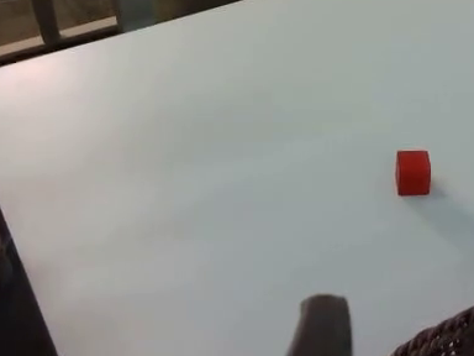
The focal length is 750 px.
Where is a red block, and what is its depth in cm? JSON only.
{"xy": [411, 162], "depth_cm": 66.9}
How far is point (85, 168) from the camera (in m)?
0.727
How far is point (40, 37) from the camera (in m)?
2.879
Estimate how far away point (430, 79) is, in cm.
83.9
